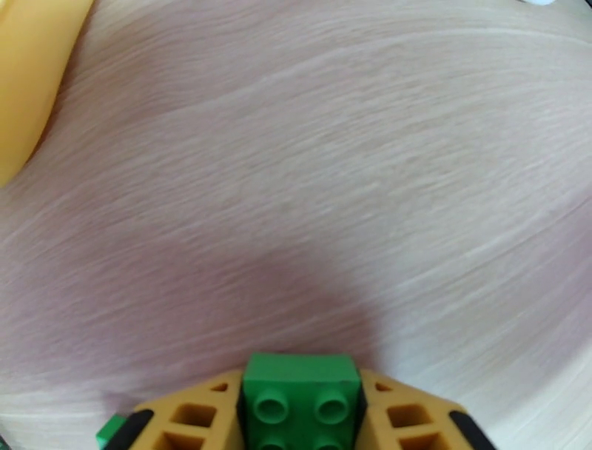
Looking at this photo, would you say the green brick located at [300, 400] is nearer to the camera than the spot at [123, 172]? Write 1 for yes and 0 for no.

1

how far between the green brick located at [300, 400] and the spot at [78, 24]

6.6 in

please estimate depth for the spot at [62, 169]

3.6 in

